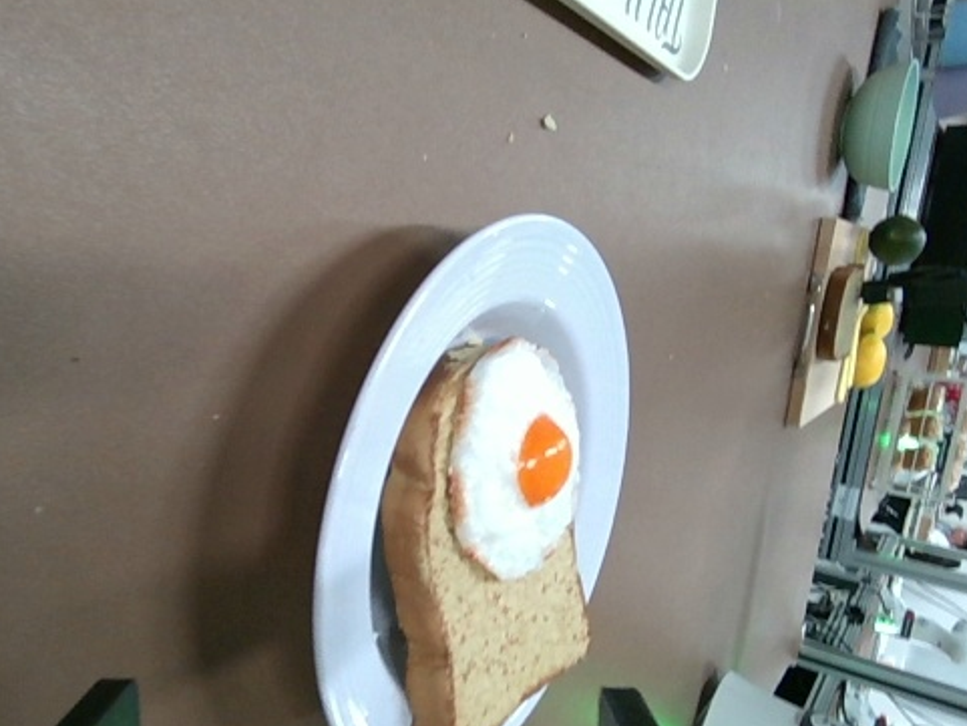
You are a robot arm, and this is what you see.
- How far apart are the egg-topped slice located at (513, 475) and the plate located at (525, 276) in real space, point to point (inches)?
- 2.8 inches
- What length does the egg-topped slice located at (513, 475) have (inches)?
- 3.6 inches
